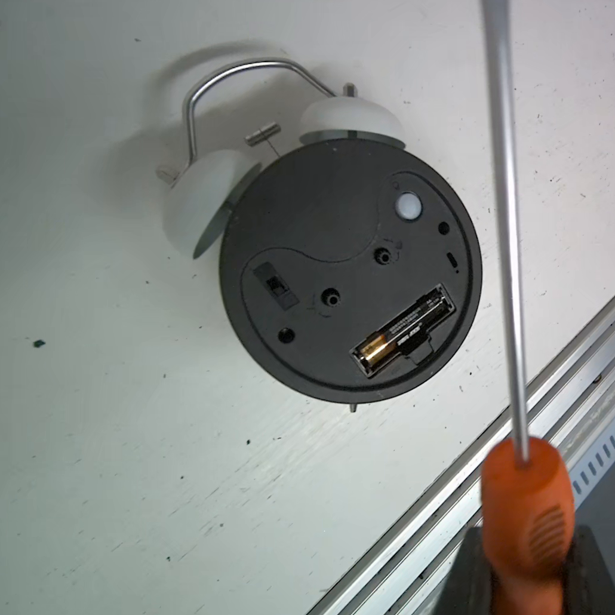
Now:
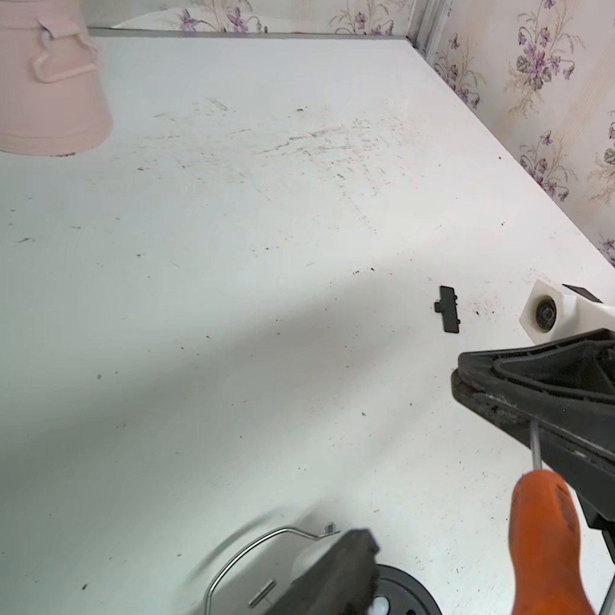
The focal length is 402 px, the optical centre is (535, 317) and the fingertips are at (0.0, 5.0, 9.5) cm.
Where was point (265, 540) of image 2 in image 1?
[261, 67]
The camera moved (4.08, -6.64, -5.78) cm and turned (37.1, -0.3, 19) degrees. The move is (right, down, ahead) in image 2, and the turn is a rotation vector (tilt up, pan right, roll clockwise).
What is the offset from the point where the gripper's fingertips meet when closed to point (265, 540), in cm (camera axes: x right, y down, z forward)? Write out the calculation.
Same point in image 1: (261, 67)
Lens distortion: small, but non-square pixels can throw off triangulation
Estimated depth ≈ 27.1 cm
Right of the camera ≈ -18.2 cm
Down from the camera ≈ 14.1 cm
Offset = (right, down, depth) - fingertips = (-18.2, 14.1, 27.1) - (0.0, 5.0, 9.5) = (-18.2, 9.1, 17.6) cm
Between the fingers? no
